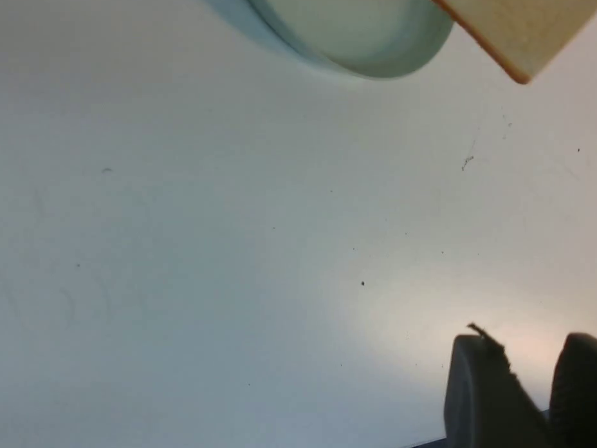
Q1. What depth does the camera see the plate at (348, 29) at, in millimetres?
A1. 316

Q2. Could you work out the distance between the plate at (348, 29) and the spot at pixel (576, 284), in millimetres?
A2. 313

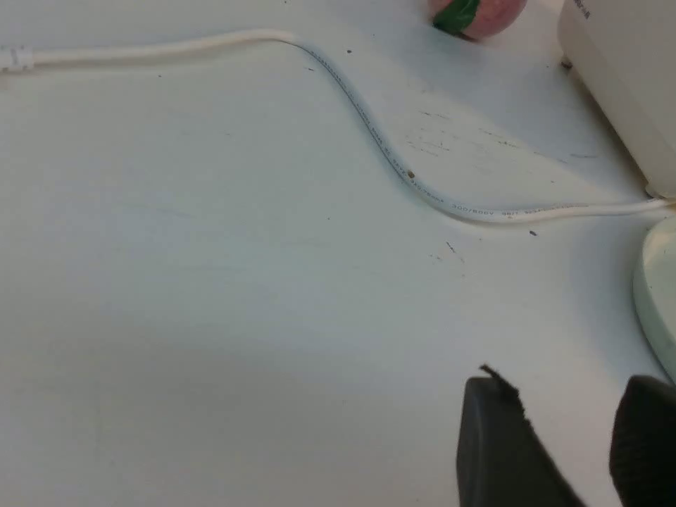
Q3. What depth does the camera see the spot at pixel (479, 484) at, in millimetres?
A3. 93

Q4. Could you work out the distance between the spot at pixel (479, 484) and the spot at pixel (604, 369), in millimetres?
A4. 231

